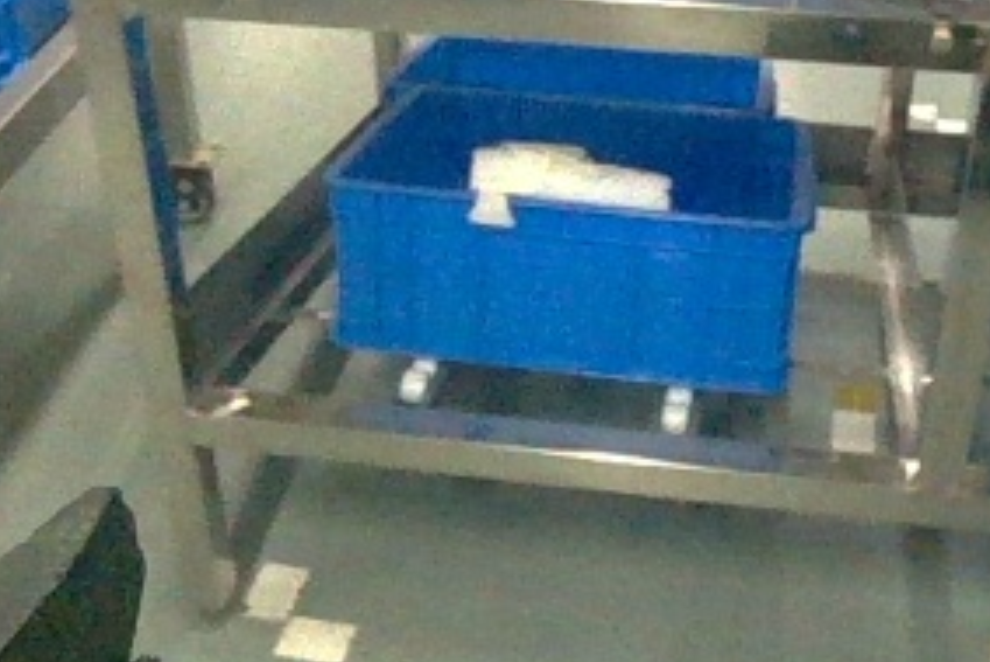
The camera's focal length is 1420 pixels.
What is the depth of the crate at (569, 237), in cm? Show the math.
True size ≈ 39.9 cm
Edges: (337, 219), (794, 256)
Size in the image = √((794 − 337)² + (256 − 219)²) = 458 px
Depth = focal length × true size ÷ size in the image = 1420 × 39.9 ÷ 458 = 123.7 cm
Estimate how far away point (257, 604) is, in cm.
138.2
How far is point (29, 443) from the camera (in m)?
1.577
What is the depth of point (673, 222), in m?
1.205
